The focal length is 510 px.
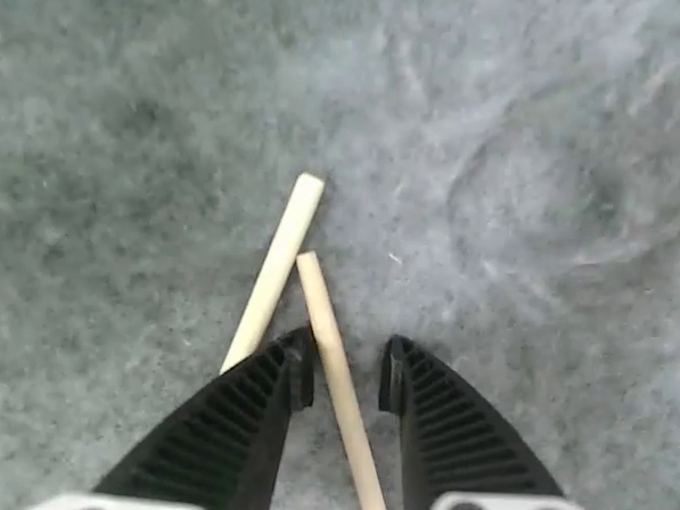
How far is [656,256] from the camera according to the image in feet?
0.393

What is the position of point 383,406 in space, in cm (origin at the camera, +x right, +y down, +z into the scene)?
(0.9, 3.3, 11.1)

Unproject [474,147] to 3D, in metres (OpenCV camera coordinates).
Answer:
(0.030, -0.024, 0.113)

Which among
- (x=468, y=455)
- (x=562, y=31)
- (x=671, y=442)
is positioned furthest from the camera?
(x=671, y=442)

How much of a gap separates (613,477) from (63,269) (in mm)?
144

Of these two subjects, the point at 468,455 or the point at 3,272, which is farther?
the point at 3,272

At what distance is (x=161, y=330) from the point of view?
11.9 centimetres

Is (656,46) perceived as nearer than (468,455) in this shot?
No

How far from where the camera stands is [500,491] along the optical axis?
3.15 inches

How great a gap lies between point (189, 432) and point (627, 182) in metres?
0.106

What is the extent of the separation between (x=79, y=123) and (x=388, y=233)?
0.070 meters

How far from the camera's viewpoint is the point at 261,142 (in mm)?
112

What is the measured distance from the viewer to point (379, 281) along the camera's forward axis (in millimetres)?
118

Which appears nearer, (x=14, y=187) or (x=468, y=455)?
(x=468, y=455)

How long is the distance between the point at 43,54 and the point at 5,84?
0.010 metres

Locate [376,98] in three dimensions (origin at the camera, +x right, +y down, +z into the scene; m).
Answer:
(0.008, -0.034, 0.111)

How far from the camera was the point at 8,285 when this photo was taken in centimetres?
11.6

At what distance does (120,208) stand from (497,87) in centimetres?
8.6

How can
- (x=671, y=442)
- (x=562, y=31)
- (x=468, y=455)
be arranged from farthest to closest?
(x=671, y=442) → (x=562, y=31) → (x=468, y=455)

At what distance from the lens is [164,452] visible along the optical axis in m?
0.086

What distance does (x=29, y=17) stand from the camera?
0.348 feet

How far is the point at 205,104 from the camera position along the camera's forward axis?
0.110 m

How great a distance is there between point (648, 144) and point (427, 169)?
0.050 m
